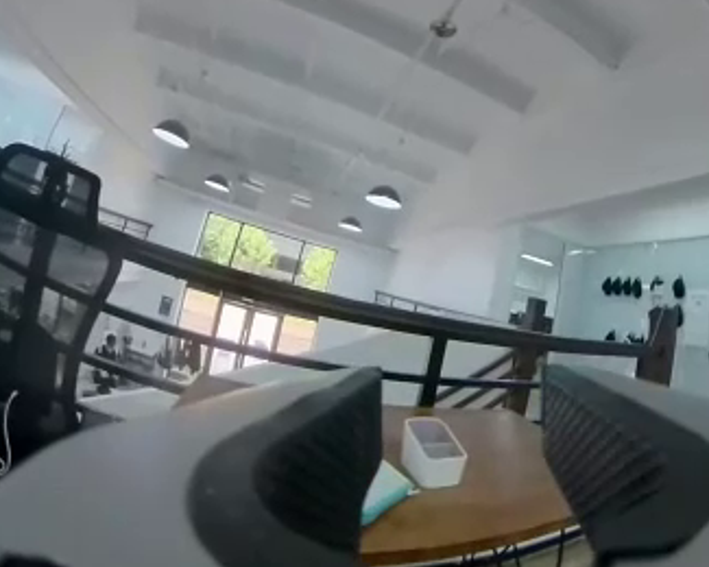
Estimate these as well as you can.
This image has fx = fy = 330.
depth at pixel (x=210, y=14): 11 feet
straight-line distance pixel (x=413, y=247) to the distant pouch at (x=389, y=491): 21 feet
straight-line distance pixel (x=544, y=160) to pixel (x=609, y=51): 4 feet
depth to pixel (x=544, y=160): 10 feet
